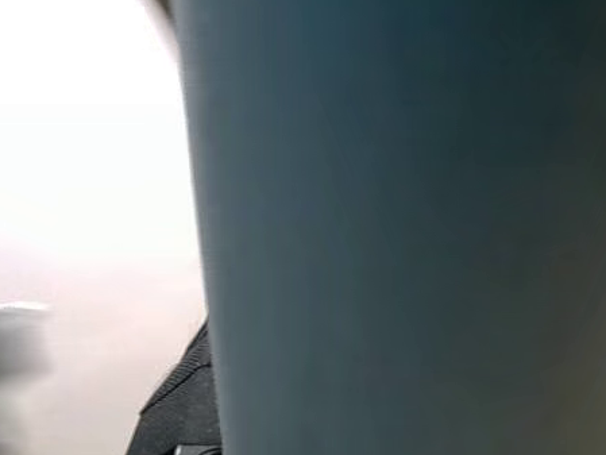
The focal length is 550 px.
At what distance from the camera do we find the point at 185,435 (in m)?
0.067

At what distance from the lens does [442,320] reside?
0.046 metres

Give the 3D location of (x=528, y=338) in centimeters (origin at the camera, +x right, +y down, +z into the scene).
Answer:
(1.9, 1.0, 4.6)

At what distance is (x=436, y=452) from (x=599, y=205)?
0.028m

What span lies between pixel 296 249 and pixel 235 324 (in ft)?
0.045

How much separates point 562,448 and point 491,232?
25mm

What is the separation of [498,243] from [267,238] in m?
0.021

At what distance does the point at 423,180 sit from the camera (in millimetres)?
43

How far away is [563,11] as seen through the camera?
3.8cm

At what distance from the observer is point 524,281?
44 mm

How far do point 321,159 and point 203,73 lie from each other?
1.5 centimetres

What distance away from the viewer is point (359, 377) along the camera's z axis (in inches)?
1.99

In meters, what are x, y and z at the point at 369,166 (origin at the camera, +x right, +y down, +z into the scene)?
(0.006, -0.005, 0.044)

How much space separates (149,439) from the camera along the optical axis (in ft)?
0.223

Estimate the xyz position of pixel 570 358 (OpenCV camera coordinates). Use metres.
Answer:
(0.024, 0.012, 0.047)

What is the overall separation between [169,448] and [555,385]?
1.77 inches

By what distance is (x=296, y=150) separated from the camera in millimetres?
46

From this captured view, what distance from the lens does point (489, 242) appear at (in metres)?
0.043
